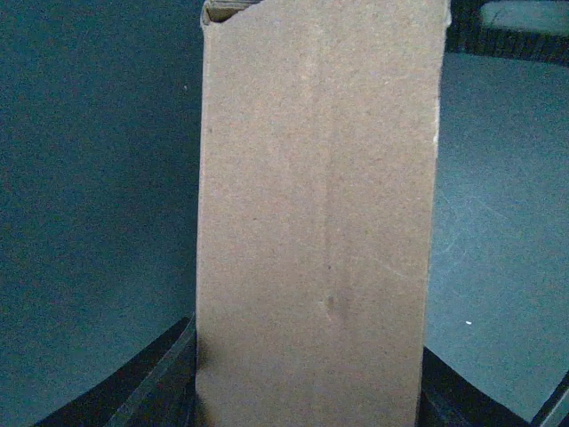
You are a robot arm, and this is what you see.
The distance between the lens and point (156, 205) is 7 inches.
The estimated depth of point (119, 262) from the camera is 7 inches.
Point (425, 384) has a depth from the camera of 2 inches.
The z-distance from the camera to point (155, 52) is 6 inches.
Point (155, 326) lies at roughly 7 inches from the camera.
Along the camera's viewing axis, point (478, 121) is 7 inches out.
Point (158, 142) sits 7 inches from the camera.
